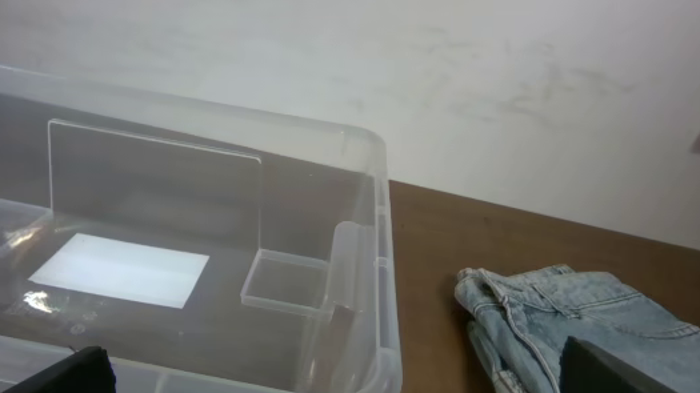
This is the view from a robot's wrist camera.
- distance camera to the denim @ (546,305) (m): 0.36
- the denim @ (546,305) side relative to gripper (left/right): right
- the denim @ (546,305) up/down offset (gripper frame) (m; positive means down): 0.15
